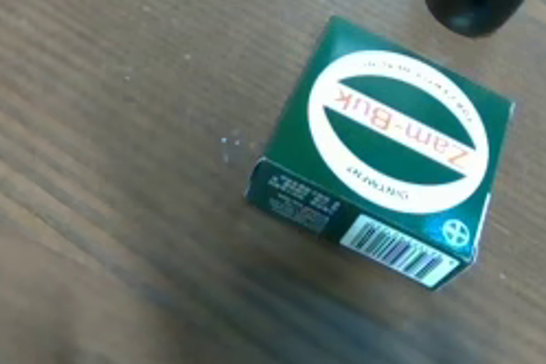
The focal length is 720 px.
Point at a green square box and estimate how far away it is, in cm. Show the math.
Pixel: (380, 163)
Opposite edges: (286, 105), (488, 202)
Span in pixels = √((488 - 286)² + (202 - 105)²) = 224 px
True span ≈ 6.3 cm
Distance = focal length · true span / span in pixels = 720 · 6.3 / 224 = 20.2 cm
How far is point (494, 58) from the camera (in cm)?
26.7
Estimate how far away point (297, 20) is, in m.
0.254
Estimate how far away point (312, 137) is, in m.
0.200
